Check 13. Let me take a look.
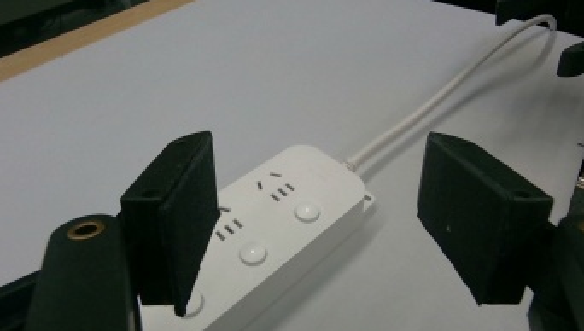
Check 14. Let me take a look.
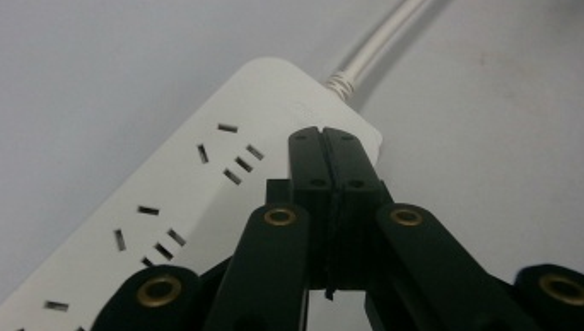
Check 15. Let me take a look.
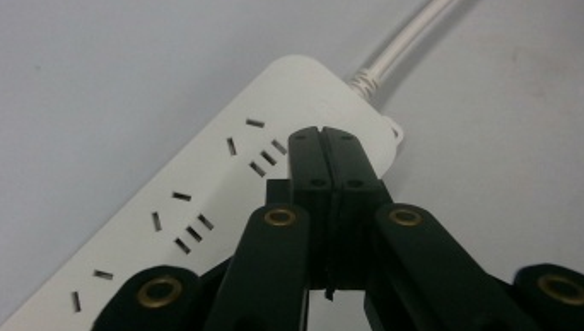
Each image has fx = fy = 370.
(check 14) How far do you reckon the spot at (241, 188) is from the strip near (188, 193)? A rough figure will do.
Approximately 19mm.
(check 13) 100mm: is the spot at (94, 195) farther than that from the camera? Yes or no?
Yes.
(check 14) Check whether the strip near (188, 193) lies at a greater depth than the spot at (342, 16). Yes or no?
No.
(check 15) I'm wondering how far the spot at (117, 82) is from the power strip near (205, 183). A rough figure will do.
Approximately 86mm.
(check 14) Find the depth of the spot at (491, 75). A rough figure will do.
Approximately 199mm.
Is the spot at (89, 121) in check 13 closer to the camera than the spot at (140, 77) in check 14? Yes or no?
No.
